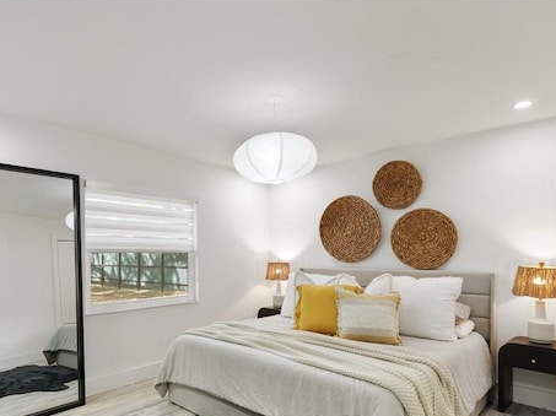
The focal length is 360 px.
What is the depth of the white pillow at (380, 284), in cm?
325.0
